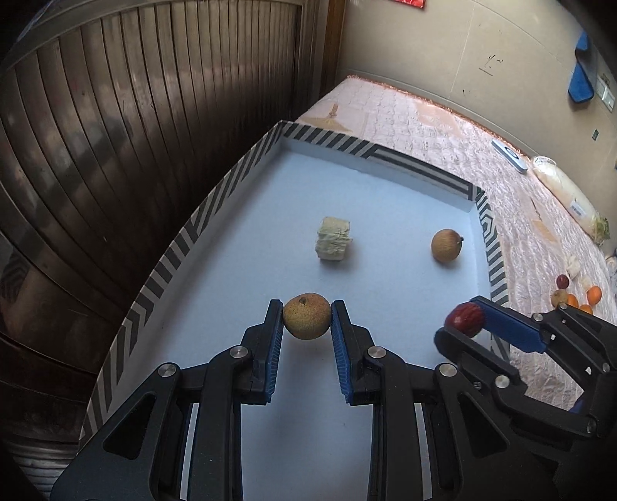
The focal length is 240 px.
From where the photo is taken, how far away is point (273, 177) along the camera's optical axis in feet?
0.693

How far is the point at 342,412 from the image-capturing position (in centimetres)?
11.2

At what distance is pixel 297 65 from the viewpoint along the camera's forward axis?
44.3cm

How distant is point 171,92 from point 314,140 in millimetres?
176

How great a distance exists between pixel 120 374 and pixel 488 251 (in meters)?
0.280

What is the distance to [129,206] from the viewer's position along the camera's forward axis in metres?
0.203

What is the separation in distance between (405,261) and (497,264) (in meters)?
0.080

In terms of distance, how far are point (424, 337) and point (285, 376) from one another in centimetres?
9.4

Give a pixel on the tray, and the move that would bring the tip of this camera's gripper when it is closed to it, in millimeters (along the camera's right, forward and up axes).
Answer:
(174, 262), offset (-79, -2, 28)

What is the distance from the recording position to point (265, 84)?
37.5 centimetres

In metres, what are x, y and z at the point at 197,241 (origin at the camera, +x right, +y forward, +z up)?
(-0.072, 0.147, 0.007)

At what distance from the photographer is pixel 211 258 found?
0.524ft

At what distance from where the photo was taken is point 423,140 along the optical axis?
0.978 feet

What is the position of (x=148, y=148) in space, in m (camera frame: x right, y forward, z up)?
(-0.171, 0.199, 0.113)

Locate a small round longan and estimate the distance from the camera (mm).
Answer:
(307, 321), 105 mm

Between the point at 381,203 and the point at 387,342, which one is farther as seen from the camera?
the point at 381,203

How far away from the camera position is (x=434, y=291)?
15.9 centimetres

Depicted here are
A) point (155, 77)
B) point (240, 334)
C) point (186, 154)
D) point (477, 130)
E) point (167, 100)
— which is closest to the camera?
point (240, 334)

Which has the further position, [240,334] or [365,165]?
[365,165]
